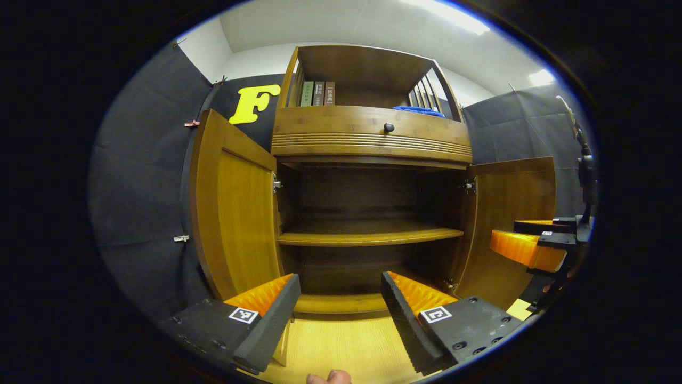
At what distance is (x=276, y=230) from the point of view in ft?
1.27

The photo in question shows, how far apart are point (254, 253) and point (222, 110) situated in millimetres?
1041

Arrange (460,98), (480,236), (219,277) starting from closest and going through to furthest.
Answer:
(219,277), (480,236), (460,98)

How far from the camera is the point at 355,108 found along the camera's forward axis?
0.39 m

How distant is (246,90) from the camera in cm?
77.2

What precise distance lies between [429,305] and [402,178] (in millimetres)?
766

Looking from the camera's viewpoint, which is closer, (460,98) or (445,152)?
(445,152)

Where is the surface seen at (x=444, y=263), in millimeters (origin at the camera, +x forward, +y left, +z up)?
(496, -389, -288)

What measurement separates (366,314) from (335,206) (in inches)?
20.74

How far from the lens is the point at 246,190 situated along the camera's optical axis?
22.2cm

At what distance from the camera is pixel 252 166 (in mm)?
239

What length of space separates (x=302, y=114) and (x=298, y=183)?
1.202 ft

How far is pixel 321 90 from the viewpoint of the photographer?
608 millimetres

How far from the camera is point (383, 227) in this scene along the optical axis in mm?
564

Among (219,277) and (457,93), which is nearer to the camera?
(219,277)

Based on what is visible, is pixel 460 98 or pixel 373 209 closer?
pixel 373 209

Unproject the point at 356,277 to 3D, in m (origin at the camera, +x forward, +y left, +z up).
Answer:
(0.683, -0.078, -0.421)

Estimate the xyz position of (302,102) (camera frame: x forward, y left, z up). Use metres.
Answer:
(0.597, 0.152, 0.429)

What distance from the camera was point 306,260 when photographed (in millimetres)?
761

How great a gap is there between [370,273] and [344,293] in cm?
20.2

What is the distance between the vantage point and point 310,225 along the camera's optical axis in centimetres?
58.9

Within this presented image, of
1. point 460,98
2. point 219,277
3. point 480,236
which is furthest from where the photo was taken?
point 460,98

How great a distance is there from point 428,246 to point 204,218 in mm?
768
